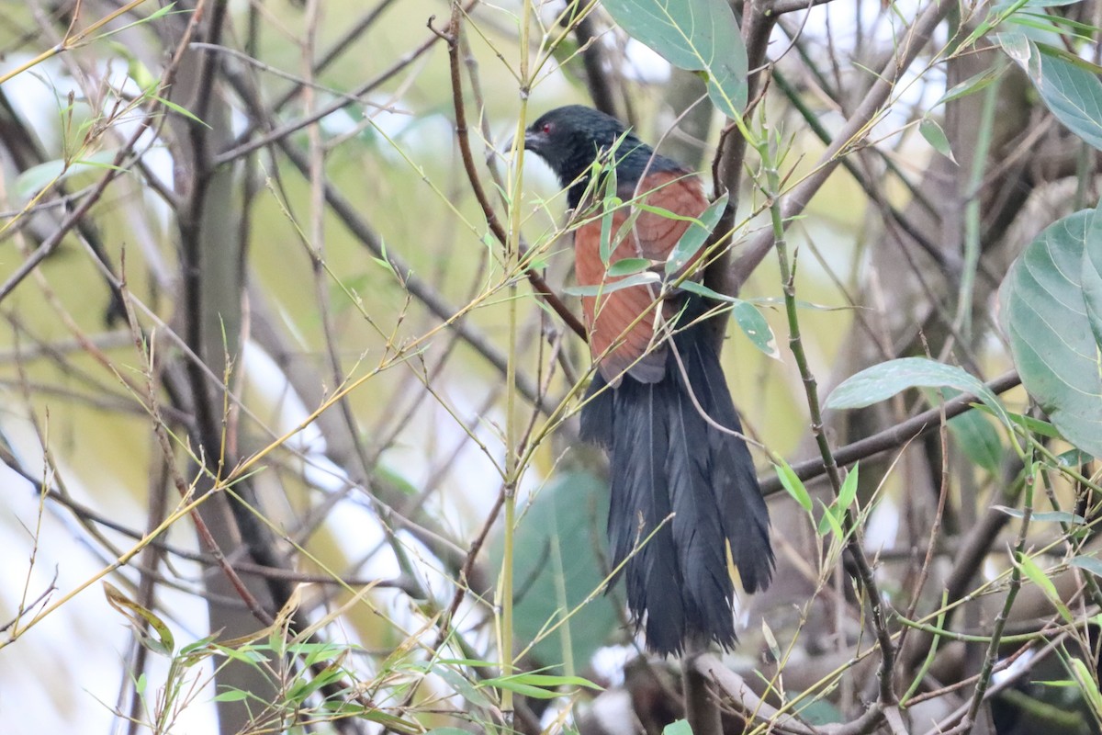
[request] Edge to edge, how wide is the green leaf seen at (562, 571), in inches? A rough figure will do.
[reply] 3in
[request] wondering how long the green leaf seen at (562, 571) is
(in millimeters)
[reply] 154mm
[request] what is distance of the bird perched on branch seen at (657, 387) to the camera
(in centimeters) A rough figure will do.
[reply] 109cm
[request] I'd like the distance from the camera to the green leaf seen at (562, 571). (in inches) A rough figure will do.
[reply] 44in
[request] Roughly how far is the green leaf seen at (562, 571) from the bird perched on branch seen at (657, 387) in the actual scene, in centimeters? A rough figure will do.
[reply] 15cm
